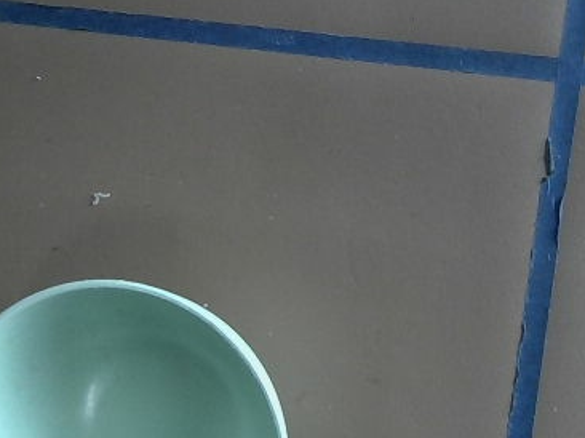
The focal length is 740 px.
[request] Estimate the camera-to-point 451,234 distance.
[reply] roughly 30.6 cm
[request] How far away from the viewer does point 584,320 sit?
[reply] roughly 29.7 cm
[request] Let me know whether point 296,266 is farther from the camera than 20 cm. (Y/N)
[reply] Y
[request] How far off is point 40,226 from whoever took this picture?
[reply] roughly 33.8 cm
